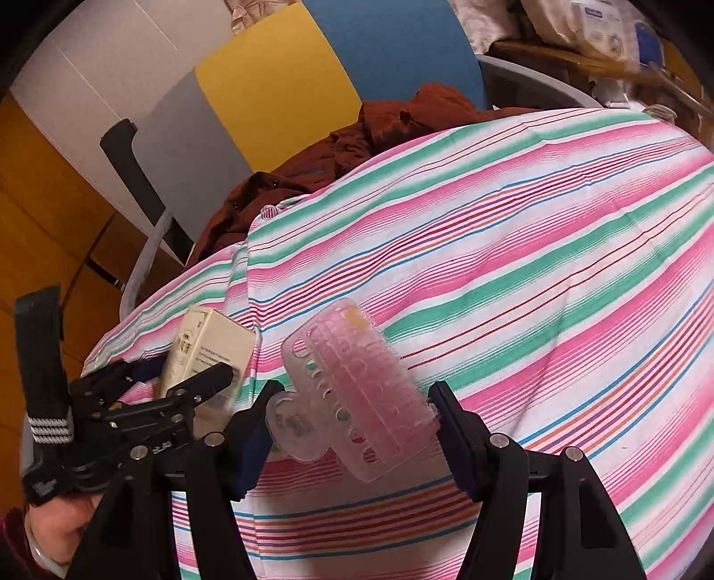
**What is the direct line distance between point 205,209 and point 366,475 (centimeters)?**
96.7 cm.

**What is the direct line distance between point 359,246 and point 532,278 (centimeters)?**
14.0 cm.

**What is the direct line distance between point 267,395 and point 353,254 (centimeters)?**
15.1 cm.

